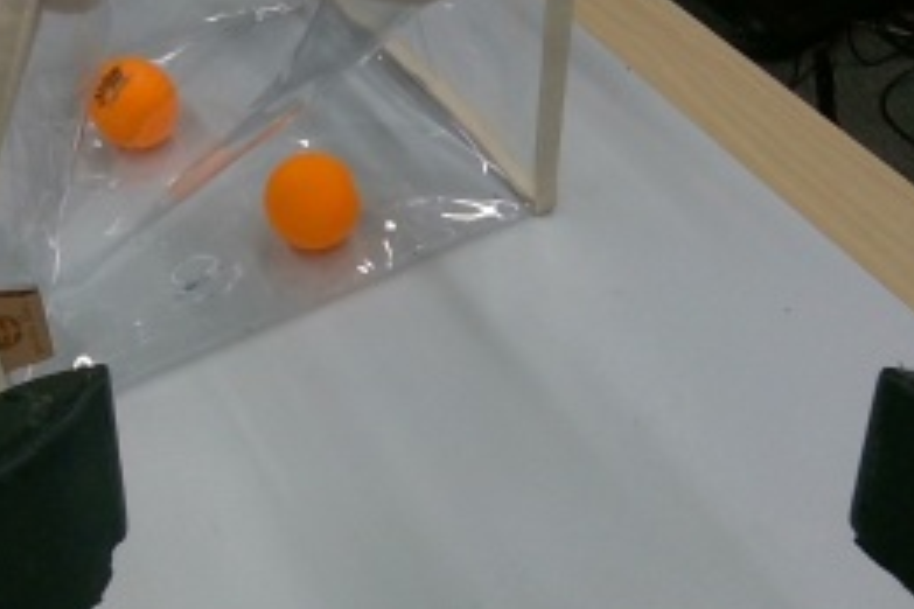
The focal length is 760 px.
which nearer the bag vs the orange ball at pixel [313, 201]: orange ball
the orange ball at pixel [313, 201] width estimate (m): 0.04
